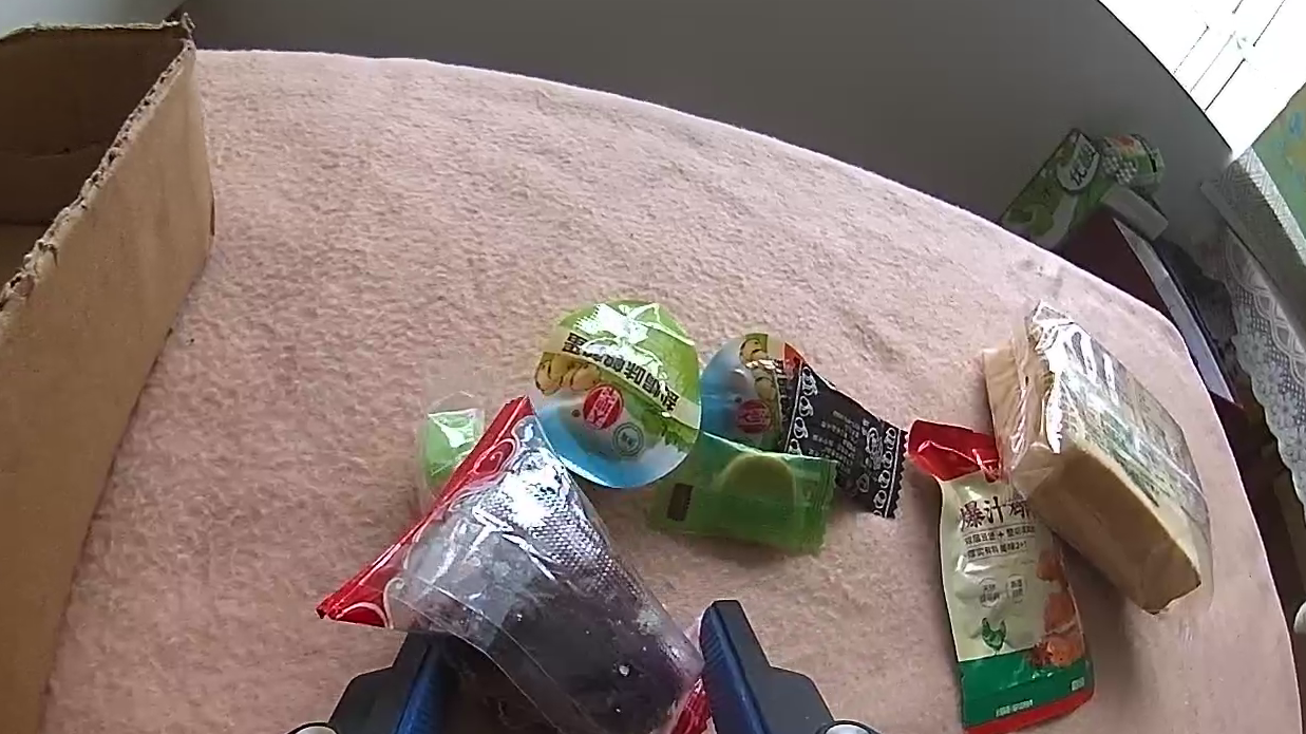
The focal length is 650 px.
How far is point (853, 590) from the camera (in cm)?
15.4
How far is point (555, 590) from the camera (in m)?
0.10
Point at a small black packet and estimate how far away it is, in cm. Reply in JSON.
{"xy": [840, 439], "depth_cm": 15.9}
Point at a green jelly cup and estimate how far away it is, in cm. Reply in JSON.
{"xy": [620, 381], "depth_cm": 14.2}
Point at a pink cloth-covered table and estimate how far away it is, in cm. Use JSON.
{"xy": [487, 190], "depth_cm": 19.0}
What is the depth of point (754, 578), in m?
0.15
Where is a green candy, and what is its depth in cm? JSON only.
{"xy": [740, 494], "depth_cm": 14.8}
